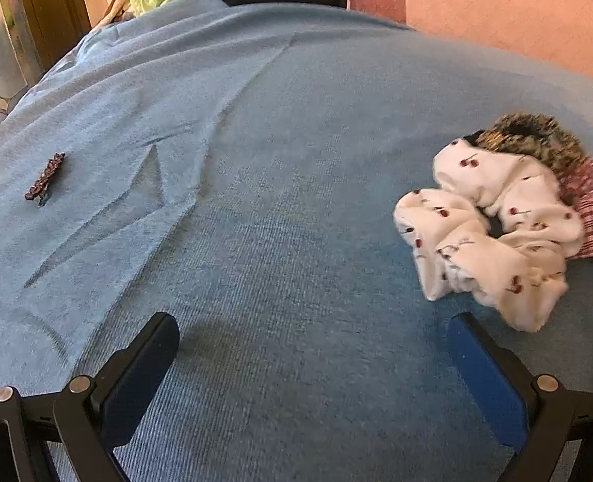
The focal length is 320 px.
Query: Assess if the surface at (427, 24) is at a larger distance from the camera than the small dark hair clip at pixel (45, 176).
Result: yes
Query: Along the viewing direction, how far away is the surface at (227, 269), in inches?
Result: 5.4 inches
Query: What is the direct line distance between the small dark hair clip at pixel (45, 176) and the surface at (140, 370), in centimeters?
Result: 19.7 centimeters
